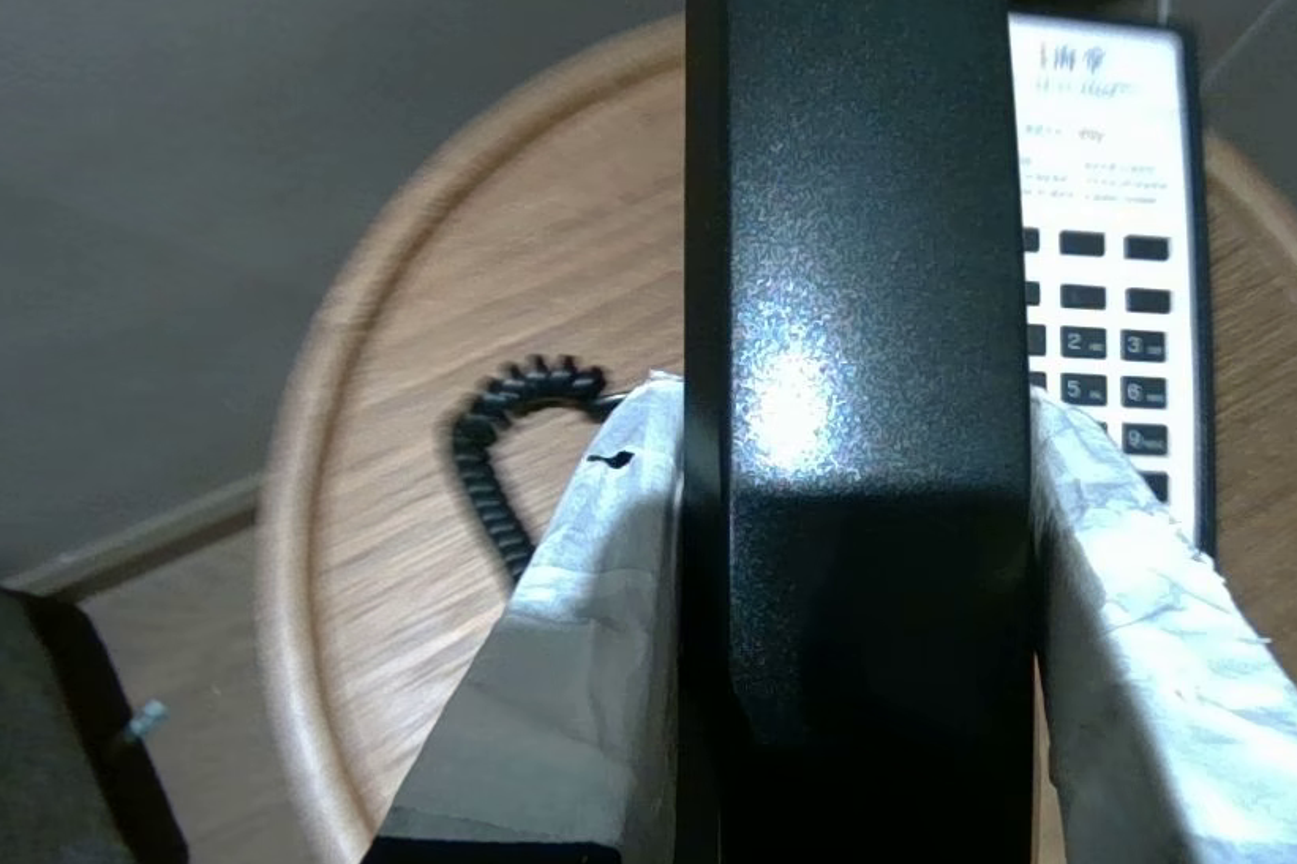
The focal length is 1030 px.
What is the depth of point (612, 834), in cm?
6.1
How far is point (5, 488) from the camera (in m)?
0.69
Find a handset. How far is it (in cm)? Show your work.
Position in the image: (857, 359)
Endpoints: (686, 444), (1029, 428)
Span in pixels = √((1029 − 686)² + (444 − 428)²) = 343 px
Physical span ≈ 3.2 cm
Depth = focal length × physical span ÷ span in pixels = 1030 × 3.2 ÷ 343 = 9.6 cm
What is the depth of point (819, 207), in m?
0.10
